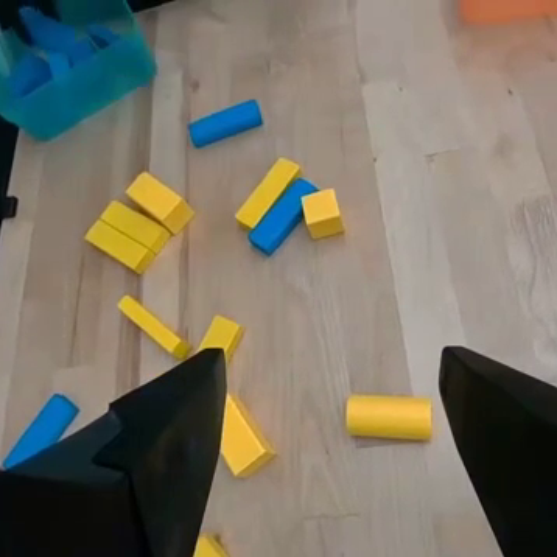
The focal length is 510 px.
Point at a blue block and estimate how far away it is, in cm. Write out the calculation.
Location: (240, 117)
Edge pixels: (190, 136), (260, 110)
Apparent size = √((260 − 190)² + (136 − 110)²) = 75 px
Actual size ≈ 7.8 cm
Distance from the camera = focal length × actual size ÷ apparent size = 510 × 7.8 ÷ 75 = 53.0 cm
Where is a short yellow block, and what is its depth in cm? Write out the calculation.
Location: (150, 193)
Edge pixels: (133, 180), (186, 222)
Apparent size = √((186 − 133)² + (222 − 180)²) = 68 px
Actual size ≈ 6.8 cm
Distance from the camera = focal length × actual size ÷ apparent size = 510 × 6.8 ÷ 68 = 51.0 cm
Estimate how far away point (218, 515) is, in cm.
38.7
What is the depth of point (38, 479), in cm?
4.1
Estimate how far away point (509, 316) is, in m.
0.390
